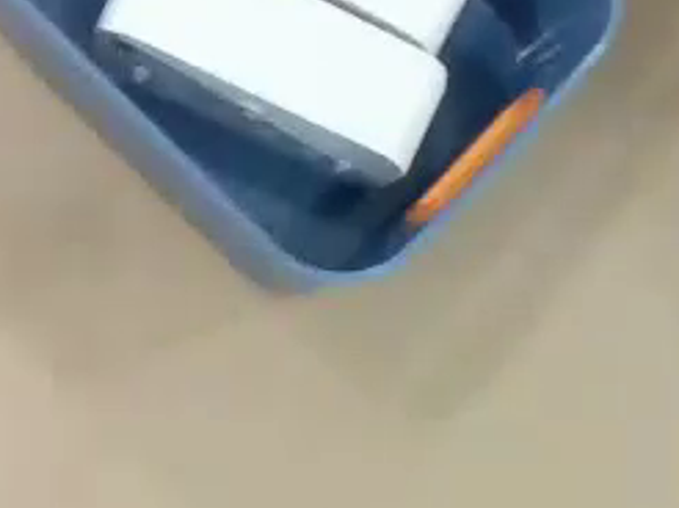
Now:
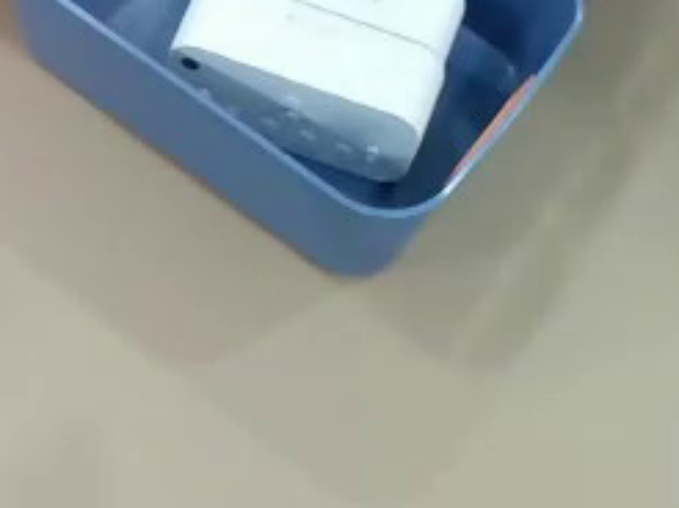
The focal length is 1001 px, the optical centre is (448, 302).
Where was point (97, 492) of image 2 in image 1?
out of view
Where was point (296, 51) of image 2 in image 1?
[248, 29]
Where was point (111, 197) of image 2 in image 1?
[10, 159]
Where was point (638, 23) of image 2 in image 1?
[677, 3]
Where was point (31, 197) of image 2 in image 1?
out of view
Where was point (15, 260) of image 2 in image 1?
out of view
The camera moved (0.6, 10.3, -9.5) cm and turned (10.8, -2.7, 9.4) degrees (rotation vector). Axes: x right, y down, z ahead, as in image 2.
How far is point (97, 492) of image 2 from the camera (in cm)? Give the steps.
Same point in image 1: out of view, so can't triangulate
Depth by eye ≈ 46.3 cm
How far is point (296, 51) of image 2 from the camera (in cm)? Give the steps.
Same point in image 1: (248, 29)
Lens distortion: too large to triangulate
Depth by eye ≈ 47.9 cm
